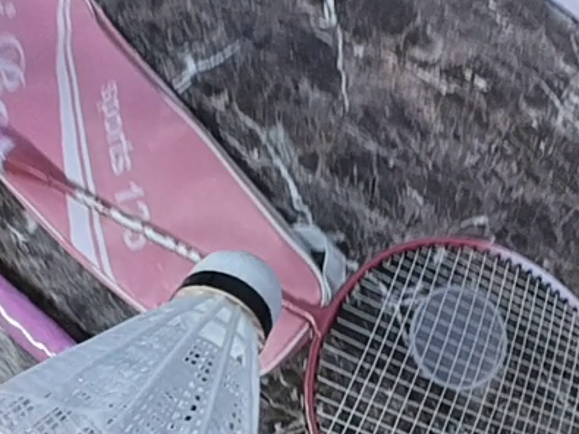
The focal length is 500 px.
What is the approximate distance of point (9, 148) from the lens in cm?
31.6

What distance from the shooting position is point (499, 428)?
11.61 inches

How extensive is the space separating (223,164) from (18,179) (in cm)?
15.3

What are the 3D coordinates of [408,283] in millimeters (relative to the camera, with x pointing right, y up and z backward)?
(80, -44, -329)

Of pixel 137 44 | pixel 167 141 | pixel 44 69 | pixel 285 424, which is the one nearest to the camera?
pixel 285 424

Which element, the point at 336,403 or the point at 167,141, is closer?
the point at 336,403

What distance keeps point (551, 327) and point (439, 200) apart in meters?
0.13

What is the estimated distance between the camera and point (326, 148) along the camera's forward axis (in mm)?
365

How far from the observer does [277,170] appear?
356 millimetres

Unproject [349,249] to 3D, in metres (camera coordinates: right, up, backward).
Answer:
(0.041, -0.022, -0.337)

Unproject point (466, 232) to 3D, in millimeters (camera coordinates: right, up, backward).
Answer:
(128, -11, -347)

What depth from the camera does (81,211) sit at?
319 mm

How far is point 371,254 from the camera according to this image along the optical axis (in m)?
0.34

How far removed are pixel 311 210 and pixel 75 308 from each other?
0.17 metres

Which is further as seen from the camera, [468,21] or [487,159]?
[468,21]

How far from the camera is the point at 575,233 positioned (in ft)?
1.16

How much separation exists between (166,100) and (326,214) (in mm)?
138

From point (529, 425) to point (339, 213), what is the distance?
7.89 inches

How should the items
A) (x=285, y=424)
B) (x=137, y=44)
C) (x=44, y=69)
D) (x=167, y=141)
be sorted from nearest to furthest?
(x=285, y=424) < (x=167, y=141) < (x=44, y=69) < (x=137, y=44)

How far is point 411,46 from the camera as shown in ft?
1.35

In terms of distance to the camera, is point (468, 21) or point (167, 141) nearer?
point (167, 141)

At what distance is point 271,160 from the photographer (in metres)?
0.36

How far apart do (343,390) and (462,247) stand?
0.426 ft
